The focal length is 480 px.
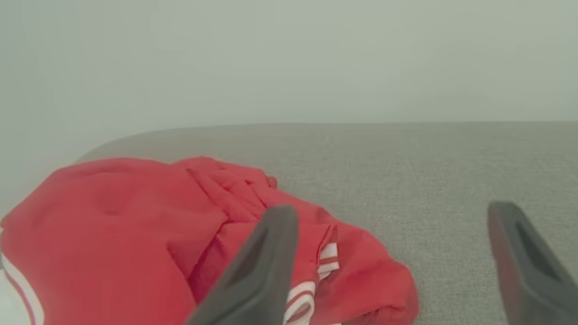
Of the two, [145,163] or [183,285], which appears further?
[145,163]

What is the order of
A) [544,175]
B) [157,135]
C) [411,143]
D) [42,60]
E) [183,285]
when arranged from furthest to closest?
[42,60] → [157,135] → [411,143] → [544,175] → [183,285]

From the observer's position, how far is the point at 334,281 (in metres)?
0.272

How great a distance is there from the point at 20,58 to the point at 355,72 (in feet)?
1.519

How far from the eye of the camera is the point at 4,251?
0.342 metres

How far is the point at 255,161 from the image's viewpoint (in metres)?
0.456

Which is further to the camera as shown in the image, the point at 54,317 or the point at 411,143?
the point at 411,143

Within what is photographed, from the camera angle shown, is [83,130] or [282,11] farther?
[83,130]

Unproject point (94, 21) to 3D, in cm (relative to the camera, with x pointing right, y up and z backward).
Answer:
(-25.0, 18.6, -71.1)

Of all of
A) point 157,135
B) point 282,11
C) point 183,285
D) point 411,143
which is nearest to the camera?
point 183,285

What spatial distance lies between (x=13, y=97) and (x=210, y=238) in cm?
64.4

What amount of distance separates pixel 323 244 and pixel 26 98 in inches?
25.99

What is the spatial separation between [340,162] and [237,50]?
328 mm

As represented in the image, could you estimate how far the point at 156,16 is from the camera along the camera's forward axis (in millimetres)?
695

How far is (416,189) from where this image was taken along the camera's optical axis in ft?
1.257

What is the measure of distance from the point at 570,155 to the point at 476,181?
0.111 metres

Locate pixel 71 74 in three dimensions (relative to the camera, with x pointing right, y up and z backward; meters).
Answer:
(-0.298, 0.122, -0.758)

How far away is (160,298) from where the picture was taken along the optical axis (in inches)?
8.85

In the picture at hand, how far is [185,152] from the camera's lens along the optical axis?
488mm

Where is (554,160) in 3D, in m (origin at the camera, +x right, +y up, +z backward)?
(0.240, 0.003, -0.401)

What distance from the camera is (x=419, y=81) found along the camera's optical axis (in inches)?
26.85

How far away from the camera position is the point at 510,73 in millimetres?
655

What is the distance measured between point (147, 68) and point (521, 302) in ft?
2.354
